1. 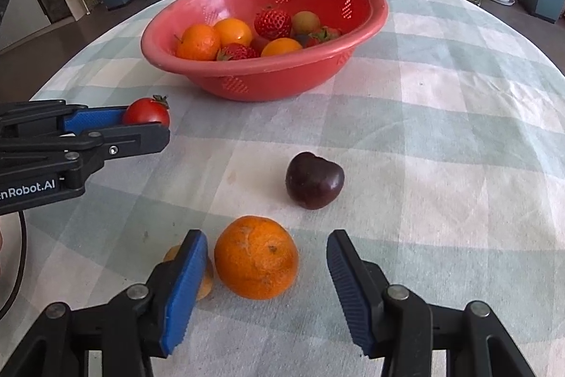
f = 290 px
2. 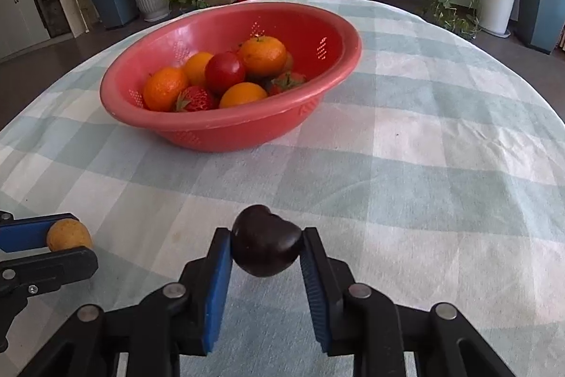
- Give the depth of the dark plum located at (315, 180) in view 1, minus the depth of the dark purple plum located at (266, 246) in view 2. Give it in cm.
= 3.4
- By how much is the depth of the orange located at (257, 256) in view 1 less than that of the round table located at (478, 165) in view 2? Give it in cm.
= 4.5
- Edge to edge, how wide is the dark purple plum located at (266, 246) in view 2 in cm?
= 2.9
